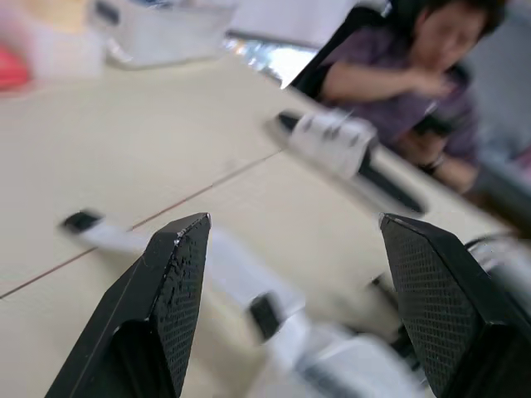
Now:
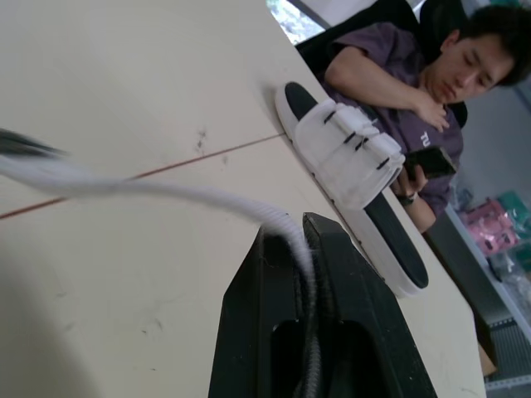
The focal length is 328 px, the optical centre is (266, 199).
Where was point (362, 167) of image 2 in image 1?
[342, 148]
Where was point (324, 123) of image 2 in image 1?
[306, 130]
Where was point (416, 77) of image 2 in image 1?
[405, 60]
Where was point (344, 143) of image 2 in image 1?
[324, 137]
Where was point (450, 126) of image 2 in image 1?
[453, 89]
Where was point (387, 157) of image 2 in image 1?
[356, 137]
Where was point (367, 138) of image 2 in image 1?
[337, 128]
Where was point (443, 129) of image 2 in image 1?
[446, 94]
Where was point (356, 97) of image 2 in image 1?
[356, 99]
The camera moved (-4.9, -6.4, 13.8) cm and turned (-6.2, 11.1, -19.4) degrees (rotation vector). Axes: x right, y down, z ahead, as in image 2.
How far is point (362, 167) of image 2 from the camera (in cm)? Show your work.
Match in image 1: (342, 148)
Lens distortion: small
Corrected for the turn = (342, 148) rotated by (6.2, -11.1, 19.4) degrees = (297, 131)
Shift in x = 297 - 362 = -65 px
Pixels from centre = 297 - 266 = 31 px
Depth = (focal length · move right - pixels from centre · move ahead) / shift = (328 · (-4.9) - 31 · 13.8) / (-65) = (-1607.2 - 427.8) / (-65) = -2035 / (-65) = 31.3 cm
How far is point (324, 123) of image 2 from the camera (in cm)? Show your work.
Match in image 1: (306, 130)
Lens distortion: small
Corrected for the turn = (306, 130) rotated by (6.2, -11.1, 19.4) degrees = (271, 100)
Shift in x = 271 - 324 = -53 px
Pixels from centre = 271 - 266 = 5 px
Depth = (focal length · move right - pixels from centre · move ahead) / shift = (328 · (-4.9) - 5 · 13.8) / (-53) = (-1607.2 - 69) / (-53) = -1676.2 / (-53) = 31.6 cm
